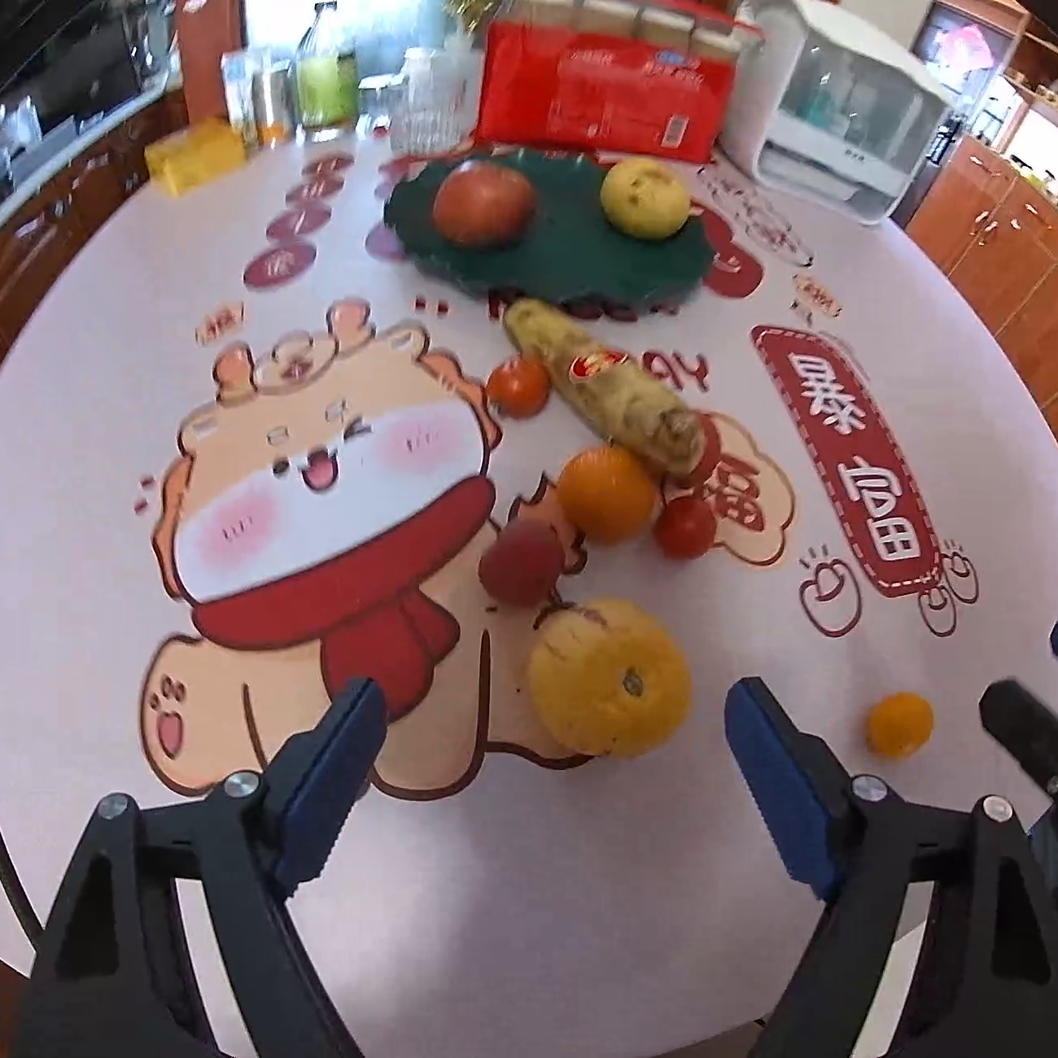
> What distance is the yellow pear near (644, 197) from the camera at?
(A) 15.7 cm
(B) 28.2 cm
B
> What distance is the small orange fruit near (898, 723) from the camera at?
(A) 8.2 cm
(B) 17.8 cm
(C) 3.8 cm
B
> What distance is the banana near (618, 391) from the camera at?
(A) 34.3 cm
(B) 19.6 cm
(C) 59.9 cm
B
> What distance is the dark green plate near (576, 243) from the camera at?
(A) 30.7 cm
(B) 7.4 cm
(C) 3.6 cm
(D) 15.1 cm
A
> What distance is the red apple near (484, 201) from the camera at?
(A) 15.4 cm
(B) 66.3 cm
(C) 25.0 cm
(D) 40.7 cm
C
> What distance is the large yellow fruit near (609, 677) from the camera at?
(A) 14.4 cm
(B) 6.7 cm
A
